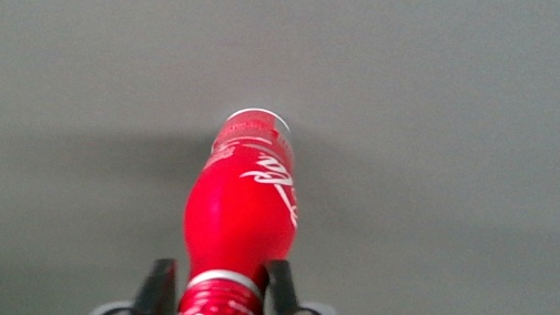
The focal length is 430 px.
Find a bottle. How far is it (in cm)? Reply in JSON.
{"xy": [241, 207], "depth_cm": 16.0}
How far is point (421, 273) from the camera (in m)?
0.323
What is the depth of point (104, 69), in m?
0.287
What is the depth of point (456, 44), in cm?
27.1
